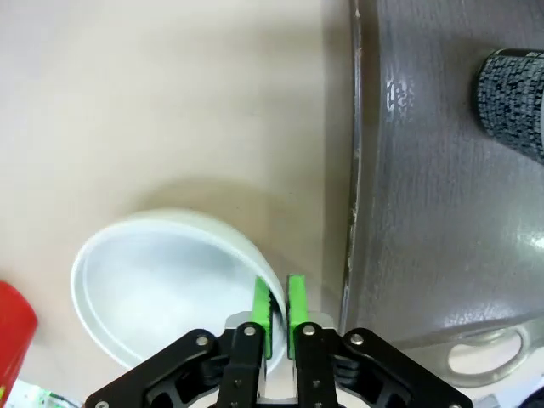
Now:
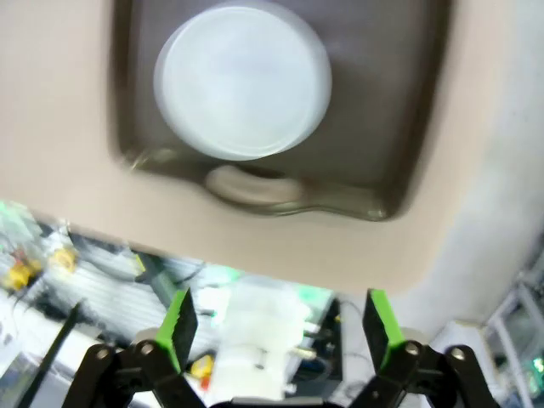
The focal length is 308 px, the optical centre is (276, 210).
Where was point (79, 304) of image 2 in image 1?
out of view
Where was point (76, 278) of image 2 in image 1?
out of view
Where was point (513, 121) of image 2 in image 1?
hidden
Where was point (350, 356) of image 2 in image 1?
hidden
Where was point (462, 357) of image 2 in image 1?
on the gripper
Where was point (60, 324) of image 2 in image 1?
out of view
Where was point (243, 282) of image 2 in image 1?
hidden
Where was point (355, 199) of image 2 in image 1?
out of view
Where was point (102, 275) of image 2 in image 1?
out of view
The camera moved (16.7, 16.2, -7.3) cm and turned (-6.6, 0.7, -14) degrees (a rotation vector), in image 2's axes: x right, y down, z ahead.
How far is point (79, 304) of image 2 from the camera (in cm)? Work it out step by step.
Match in image 1: out of view, so can't triangulate
Depth ~ 58.5 cm
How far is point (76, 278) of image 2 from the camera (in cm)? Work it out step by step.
Match in image 1: out of view, so can't triangulate
Depth ~ 67.6 cm
